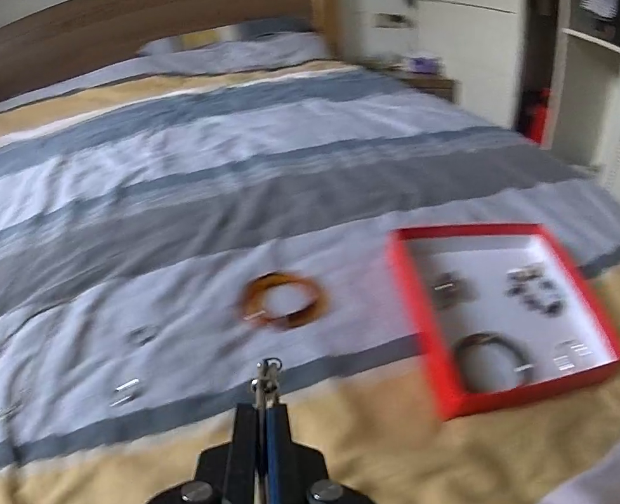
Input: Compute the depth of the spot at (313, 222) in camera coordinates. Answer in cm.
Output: It's roughly 49.0 cm from the lens.
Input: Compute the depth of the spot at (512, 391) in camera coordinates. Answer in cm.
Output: It's roughly 26.3 cm from the lens.
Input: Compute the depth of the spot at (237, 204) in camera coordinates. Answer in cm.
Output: It's roughly 53.2 cm from the lens.
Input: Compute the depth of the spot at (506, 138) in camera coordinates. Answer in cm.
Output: It's roughly 75.7 cm from the lens.
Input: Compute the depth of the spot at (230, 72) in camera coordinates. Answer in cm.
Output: It's roughly 136.5 cm from the lens.
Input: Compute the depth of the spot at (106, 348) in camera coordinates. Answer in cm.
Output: It's roughly 32.4 cm from the lens.
